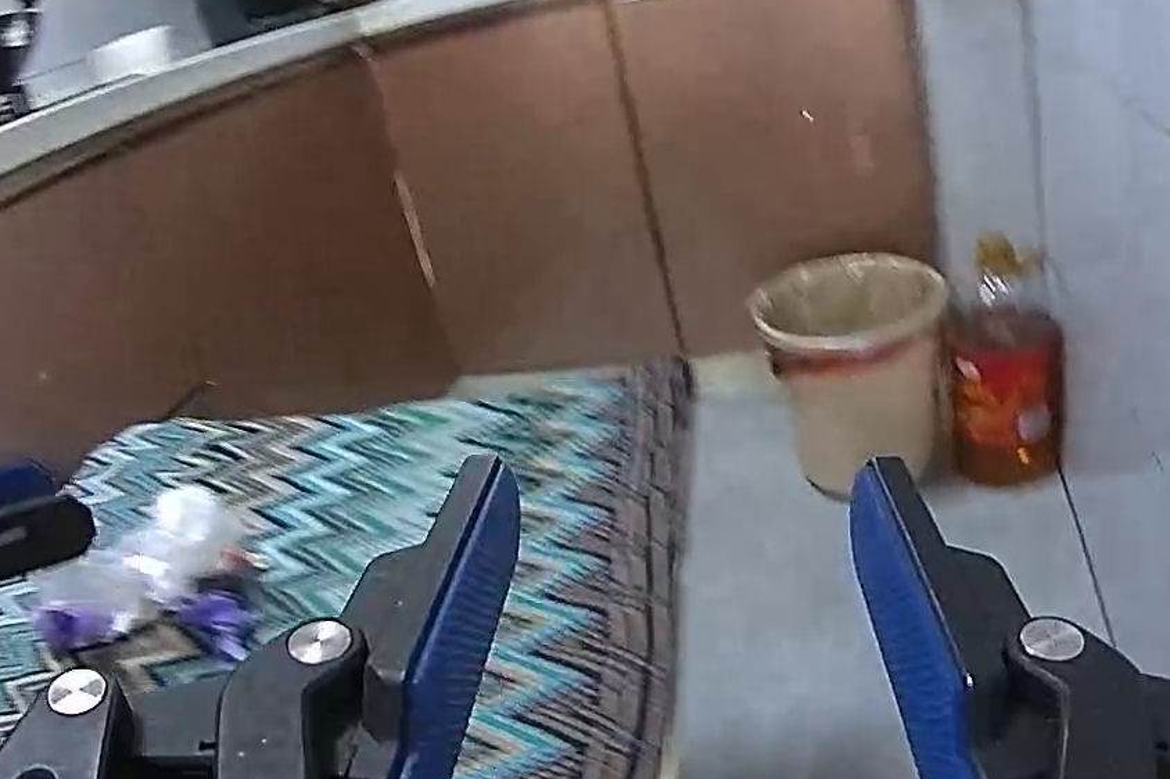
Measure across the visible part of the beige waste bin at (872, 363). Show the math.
True span ≈ 21.2 cm
Opposite edges: (786, 389), (937, 349)
Span in the image = √((937 − 786)² + (389 − 349)²) = 156 px
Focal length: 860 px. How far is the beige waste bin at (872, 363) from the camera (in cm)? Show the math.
Depth = focal length × true span / span in the image = 860 × 21.2 / 156 = 116.9 cm
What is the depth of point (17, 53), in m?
0.879
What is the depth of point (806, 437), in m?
1.194
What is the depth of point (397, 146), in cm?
146.3
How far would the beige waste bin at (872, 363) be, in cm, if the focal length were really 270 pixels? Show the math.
Depth = focal length × true span / span in the image = 270 × 21.2 / 156 = 36.7 cm
